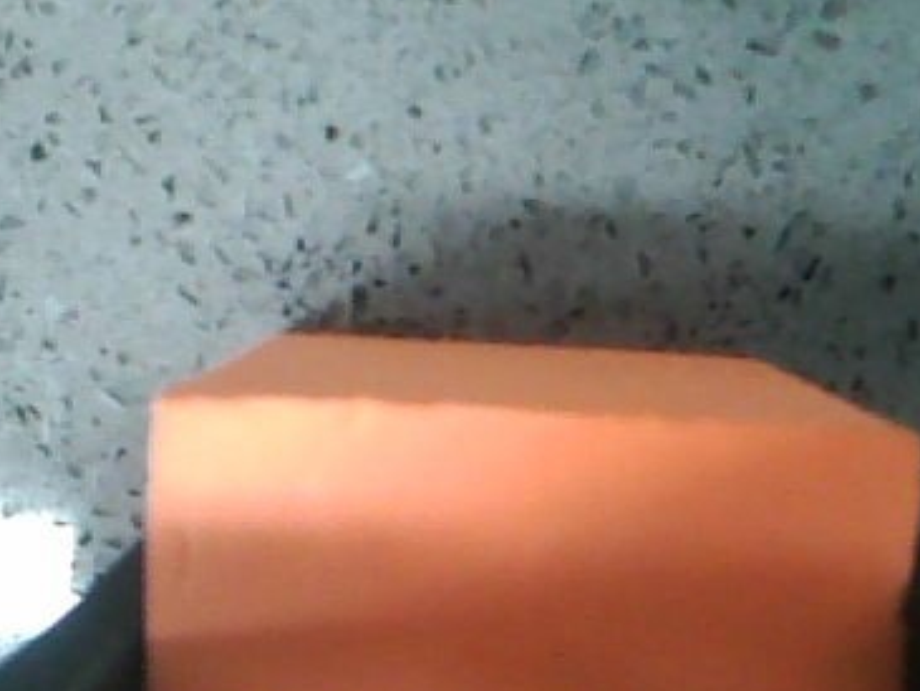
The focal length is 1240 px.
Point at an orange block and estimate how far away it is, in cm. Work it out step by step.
Location: (505, 614)
Edge pixels: (148, 608), (902, 621)
Size in the image = √((902 − 148)² + (621 − 608)²) = 754 px
Actual size ≈ 5.7 cm
Depth = focal length × actual size ÷ size in the image = 1240 × 5.7 ÷ 754 = 9.4 cm
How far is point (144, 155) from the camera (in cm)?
15.2
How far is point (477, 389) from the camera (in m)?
0.105
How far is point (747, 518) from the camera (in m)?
0.094
